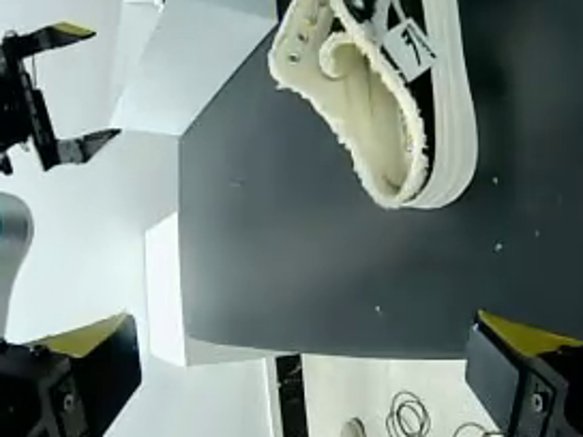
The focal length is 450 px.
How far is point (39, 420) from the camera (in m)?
0.06
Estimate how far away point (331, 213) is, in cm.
41.1
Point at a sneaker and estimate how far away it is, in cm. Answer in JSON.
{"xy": [380, 65], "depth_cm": 25.5}
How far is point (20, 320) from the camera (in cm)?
126.0
